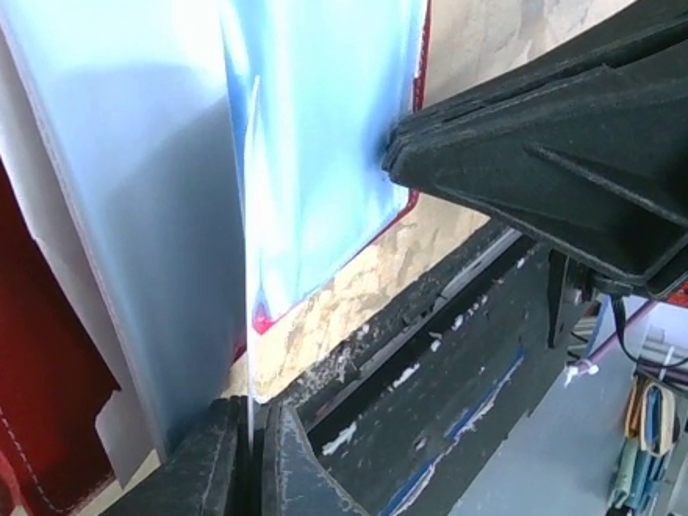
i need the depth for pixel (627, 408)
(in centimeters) 79.3 cm
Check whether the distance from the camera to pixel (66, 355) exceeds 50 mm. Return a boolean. true
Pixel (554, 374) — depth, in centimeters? 45.7 cm
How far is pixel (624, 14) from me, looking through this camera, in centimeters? 18.5 cm
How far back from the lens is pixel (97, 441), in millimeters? 126 mm
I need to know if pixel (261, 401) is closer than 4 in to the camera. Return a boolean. false
